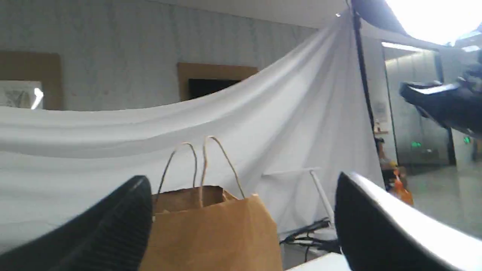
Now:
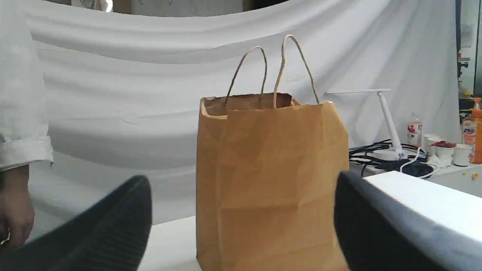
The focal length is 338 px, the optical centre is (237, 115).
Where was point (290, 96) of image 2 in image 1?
[221, 188]
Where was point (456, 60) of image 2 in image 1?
[372, 137]
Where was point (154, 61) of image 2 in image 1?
[85, 156]
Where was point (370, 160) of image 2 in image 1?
[312, 241]
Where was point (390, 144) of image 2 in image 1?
[329, 222]
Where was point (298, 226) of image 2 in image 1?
out of view
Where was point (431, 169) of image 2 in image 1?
hidden
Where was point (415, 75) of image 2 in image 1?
[340, 152]
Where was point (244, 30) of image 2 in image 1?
[179, 120]
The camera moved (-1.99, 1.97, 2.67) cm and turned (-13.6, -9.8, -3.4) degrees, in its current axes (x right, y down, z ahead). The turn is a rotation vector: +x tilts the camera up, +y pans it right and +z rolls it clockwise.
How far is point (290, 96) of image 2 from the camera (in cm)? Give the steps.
In image 1: (221, 188)
Lens distortion: small
Without the rotation = (221, 188) rotated by (13.6, 9.8, 3.4) degrees = (277, 107)
Shift in x = 277 - 290 = -13 px
Pixels from centre = 277 - 237 = 40 px
Depth = (focal length · move right - pixels from centre · move ahead) / shift = (338 · (-1.99) - 40 · 2.67) / (-13) = (-672.62 - 106.8) / (-13) = -779.42 / (-13) = 60.0 cm
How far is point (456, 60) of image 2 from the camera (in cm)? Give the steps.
In image 1: (372, 137)
Lens distortion: small
Without the rotation = (372, 137) rotated by (13.6, 9.8, 3.4) degrees = (448, 65)
Shift in x = 448 - 456 = -8 px, too small to triangulate
Estimated depth ≈ 189.8 cm
